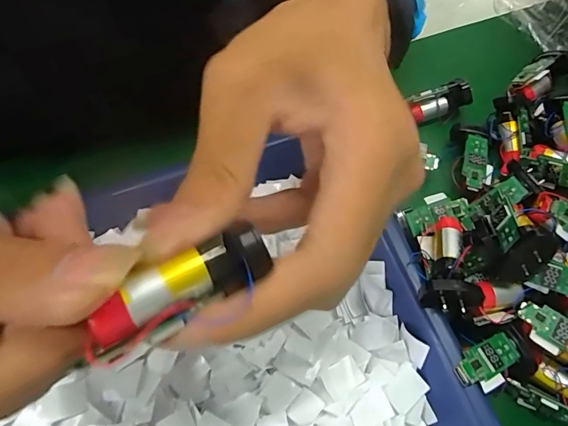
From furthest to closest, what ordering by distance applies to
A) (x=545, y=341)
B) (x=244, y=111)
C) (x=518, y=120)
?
(x=518, y=120) > (x=545, y=341) > (x=244, y=111)

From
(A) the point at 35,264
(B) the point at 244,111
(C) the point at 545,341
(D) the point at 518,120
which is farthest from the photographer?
(D) the point at 518,120

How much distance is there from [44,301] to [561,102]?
0.976 feet

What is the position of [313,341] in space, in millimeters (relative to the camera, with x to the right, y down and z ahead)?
(18, 68, 239)

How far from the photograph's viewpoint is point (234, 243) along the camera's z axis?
0.120 metres

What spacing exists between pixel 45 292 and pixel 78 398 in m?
0.145

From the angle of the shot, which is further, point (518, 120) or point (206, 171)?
point (518, 120)

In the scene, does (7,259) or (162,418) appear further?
(162,418)

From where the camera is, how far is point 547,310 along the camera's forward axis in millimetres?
213

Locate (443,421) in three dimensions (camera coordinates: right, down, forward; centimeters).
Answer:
(8.0, 10.2, 21.4)

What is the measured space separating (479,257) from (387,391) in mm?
86

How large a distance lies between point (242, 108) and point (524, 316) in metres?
0.182

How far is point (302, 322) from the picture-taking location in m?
0.245

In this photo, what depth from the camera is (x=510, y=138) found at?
275 millimetres

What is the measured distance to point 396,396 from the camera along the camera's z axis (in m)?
0.220

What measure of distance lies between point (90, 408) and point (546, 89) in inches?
13.67

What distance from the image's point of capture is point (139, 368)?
23.9 centimetres

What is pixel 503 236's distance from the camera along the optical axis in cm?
21.7

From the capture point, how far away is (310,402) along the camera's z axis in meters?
0.223

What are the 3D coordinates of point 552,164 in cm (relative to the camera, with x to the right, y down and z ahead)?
(16.2, -2.9, 23.8)

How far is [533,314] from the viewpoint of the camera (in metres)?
0.214

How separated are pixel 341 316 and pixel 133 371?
0.352 feet

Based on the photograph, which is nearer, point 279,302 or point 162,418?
point 279,302
